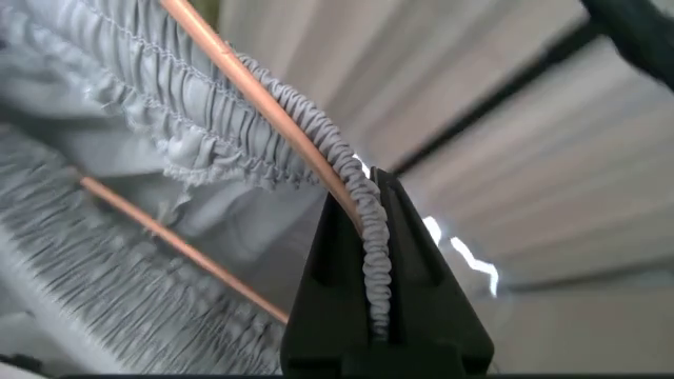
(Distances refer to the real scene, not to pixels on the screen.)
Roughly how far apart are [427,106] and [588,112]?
0.438 metres

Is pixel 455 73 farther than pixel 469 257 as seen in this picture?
No

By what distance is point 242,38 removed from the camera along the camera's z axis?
47.85 inches

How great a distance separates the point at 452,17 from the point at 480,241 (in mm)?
913

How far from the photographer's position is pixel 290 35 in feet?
3.727

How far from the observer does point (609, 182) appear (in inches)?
39.77

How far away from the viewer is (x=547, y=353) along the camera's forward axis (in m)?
1.141

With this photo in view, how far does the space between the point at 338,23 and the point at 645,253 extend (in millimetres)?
1231

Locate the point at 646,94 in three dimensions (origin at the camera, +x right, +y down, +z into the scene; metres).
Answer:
(0.762, -0.230, 0.811)

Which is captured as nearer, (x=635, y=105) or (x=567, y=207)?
(x=635, y=105)

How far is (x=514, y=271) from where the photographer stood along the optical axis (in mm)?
1420

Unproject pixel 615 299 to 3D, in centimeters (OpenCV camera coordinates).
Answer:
(91.4, 35.7, 107.9)

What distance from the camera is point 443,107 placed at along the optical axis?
3.580ft

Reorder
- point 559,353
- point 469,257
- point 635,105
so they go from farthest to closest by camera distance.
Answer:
point 469,257 → point 559,353 → point 635,105

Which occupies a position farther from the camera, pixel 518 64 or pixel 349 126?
pixel 349 126

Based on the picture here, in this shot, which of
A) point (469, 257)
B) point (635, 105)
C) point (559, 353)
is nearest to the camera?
point (635, 105)

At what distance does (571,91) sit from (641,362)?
768 mm

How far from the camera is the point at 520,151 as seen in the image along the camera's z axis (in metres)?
1.067

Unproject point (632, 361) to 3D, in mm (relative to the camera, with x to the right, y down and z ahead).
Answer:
(841, 484, 937)

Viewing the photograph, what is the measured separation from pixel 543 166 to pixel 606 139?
177 mm

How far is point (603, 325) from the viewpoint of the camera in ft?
3.460

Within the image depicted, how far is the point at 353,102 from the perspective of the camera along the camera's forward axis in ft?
3.964

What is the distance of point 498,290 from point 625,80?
3.071ft
